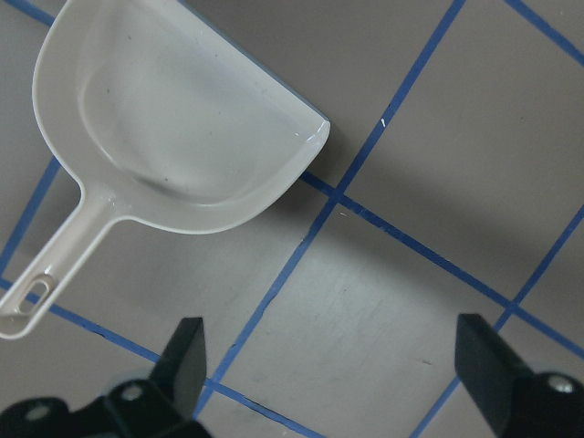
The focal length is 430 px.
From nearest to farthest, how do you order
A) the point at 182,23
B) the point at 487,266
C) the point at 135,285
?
the point at 182,23, the point at 135,285, the point at 487,266

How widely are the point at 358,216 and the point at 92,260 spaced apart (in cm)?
25.9

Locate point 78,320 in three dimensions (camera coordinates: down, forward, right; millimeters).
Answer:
(101, 416, -216)

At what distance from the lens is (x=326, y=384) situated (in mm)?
463

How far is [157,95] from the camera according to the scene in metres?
0.376

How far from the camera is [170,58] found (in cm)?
37.1

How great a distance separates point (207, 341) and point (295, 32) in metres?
0.310

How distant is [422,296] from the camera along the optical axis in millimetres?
452

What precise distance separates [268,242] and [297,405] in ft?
0.617

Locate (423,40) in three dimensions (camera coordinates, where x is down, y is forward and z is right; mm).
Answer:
(-164, 394, 115)

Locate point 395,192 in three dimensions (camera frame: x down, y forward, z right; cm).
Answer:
(-2.6, 42.3, 9.5)

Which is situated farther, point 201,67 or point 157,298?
point 157,298

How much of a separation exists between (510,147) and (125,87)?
14.53 inches

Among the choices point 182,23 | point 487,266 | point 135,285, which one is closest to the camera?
point 182,23

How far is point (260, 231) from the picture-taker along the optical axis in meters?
0.417

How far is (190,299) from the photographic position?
1.392 feet

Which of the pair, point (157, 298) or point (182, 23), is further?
point (157, 298)

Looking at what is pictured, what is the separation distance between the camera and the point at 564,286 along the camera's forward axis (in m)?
0.468

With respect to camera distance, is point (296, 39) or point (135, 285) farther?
point (135, 285)

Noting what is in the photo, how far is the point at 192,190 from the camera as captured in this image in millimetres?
397

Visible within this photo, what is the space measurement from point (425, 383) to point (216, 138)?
0.348 meters

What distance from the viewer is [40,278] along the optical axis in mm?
318

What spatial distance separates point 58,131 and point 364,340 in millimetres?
347
